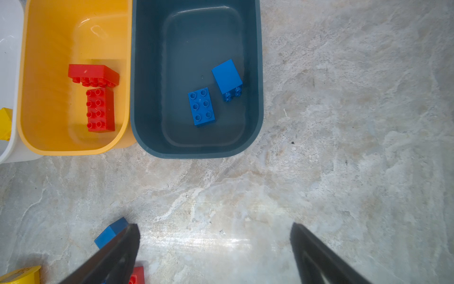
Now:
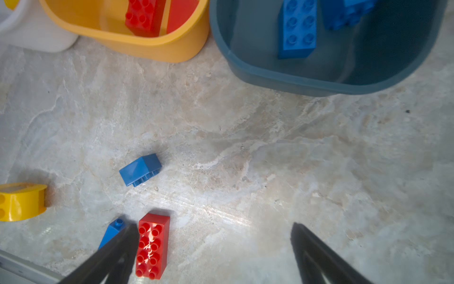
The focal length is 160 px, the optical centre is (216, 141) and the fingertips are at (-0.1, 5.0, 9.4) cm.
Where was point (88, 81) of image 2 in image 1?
[65, 173]
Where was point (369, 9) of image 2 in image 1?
[242, 87]
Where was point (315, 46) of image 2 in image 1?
[215, 118]
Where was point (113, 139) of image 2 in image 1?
[90, 214]
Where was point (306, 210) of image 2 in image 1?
[243, 233]
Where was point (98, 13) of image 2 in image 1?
[67, 125]
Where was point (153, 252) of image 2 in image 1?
out of view
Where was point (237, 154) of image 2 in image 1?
[184, 202]
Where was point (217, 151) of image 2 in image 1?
[169, 203]
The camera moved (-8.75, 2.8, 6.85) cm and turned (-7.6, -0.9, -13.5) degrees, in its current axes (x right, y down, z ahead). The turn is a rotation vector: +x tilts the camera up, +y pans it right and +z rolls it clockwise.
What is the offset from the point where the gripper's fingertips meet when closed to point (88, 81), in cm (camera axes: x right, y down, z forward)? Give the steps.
Same point in image 1: (65, 173)
Lens distortion: small, but non-square pixels can throw off triangulation
Estimated depth ≈ 21.2 cm
Right of the camera ≈ -17.0 cm
Down from the camera ≈ -7.5 cm
Offset = (right, down, depth) - fingertips = (-17.0, -7.5, 21.2) - (-0.1, 5.0, 9.4) = (-16.9, -12.5, 11.8) cm
Between the fingers? no
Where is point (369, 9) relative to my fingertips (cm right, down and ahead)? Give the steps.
Same point in image 1: (242, 87)
Lens distortion: small
Without the rotation = (242, 87) rotated by (7.6, 0.9, 13.5) degrees = (261, 71)
Parallax in x = 261 - 369 = -108 px
Pixels from centre = 261 - 216 = 45 px
Depth = (focal length · move right - pixels from centre · move ahead) / parallax = (160 · (-8.75) - 45 · 6.85) / (-108) = (-1400 - 308.25) / (-108) = -1708.25 / (-108) = 15.8 cm
Right of the camera ≈ 15.3 cm
Down from the camera ≈ -12.3 cm
Offset = (right, down, depth) - fingertips = (15.3, -12.3, 15.8) - (-0.1, 5.0, 9.4) = (15.4, -17.3, 6.4) cm
Between the fingers? no
